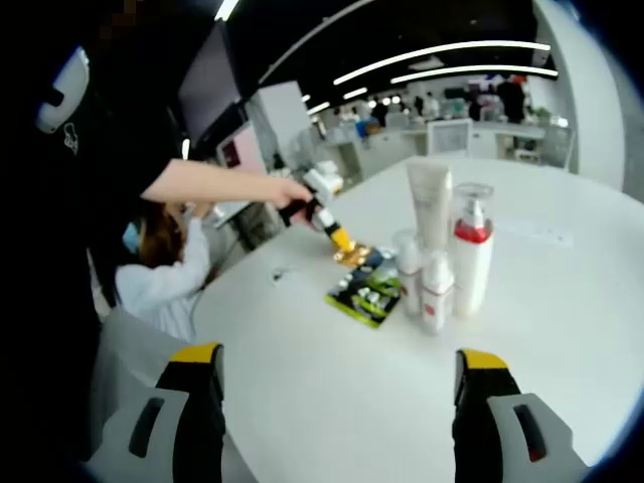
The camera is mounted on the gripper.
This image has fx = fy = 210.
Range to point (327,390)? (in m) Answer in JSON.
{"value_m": 0.217}
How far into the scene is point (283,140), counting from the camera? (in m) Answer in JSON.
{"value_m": 3.913}
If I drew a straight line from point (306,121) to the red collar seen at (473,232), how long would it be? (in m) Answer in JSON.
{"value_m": 4.977}
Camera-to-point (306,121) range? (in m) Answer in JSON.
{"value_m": 4.133}
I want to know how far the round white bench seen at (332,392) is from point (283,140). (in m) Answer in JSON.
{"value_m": 4.577}
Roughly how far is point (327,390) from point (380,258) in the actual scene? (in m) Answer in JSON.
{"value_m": 0.254}
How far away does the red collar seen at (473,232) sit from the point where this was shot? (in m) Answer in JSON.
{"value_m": 0.174}
